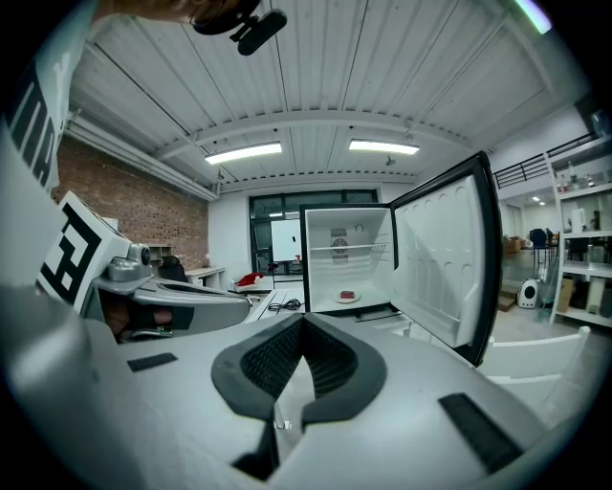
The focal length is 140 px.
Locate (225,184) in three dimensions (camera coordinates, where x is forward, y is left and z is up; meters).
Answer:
(3.487, 2.158, 1.576)

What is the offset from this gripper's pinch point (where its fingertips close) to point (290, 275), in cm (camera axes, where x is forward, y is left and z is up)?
(350.6, 35.9, -78.9)

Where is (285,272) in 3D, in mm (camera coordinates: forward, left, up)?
(3612, 488, -768)

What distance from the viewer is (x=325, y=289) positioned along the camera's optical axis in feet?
2.487

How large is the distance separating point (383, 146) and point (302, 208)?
2160 mm

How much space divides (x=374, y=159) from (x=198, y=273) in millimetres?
4301

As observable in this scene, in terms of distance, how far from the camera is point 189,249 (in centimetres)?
279.0

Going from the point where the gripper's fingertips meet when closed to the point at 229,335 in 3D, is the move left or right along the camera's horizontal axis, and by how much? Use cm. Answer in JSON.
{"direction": "left", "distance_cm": 3.1}

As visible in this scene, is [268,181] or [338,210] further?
[268,181]

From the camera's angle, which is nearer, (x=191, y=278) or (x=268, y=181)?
(x=191, y=278)

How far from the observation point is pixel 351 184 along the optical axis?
3.565 meters

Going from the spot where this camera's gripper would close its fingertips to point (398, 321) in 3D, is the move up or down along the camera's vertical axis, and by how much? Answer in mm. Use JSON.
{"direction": "down", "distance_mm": 268}

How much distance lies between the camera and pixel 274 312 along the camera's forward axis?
26.81 inches

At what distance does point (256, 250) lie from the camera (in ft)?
12.332

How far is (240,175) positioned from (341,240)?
11.190ft

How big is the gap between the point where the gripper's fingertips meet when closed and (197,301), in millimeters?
79

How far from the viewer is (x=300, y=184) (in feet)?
11.593

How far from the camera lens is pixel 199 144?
63.46 inches

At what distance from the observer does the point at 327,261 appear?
76.8 centimetres

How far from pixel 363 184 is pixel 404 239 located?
11.882ft

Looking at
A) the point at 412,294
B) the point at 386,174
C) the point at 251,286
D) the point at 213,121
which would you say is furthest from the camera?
the point at 386,174

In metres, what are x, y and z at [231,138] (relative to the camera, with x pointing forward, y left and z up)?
(1.883, 1.168, 1.672)

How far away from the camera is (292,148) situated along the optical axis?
239.8 cm

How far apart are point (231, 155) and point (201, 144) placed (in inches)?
20.80

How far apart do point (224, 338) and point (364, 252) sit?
0.812 metres

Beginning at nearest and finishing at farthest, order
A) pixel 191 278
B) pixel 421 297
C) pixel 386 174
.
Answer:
1. pixel 421 297
2. pixel 191 278
3. pixel 386 174
